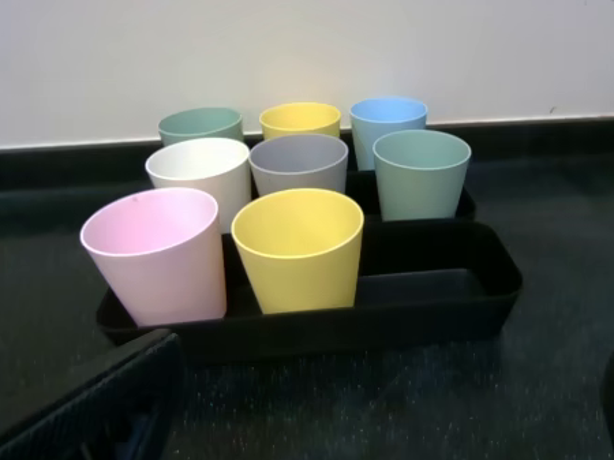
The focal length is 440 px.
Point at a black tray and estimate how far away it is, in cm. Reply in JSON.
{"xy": [441, 277], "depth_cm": 34.3}
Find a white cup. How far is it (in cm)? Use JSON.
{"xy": [198, 163], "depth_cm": 35.7}
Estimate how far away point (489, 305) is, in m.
0.268
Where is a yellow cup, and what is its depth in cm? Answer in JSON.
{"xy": [295, 230], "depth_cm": 29.9}
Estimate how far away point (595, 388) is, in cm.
25.9
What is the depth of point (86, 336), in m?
0.301
